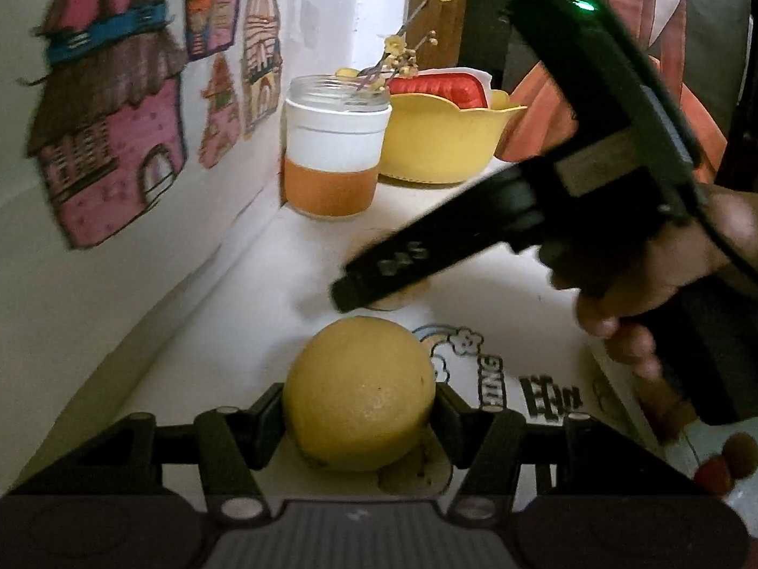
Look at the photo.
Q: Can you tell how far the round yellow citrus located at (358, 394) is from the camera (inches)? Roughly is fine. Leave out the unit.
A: 5
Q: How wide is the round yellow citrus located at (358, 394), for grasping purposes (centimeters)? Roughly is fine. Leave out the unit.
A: 5
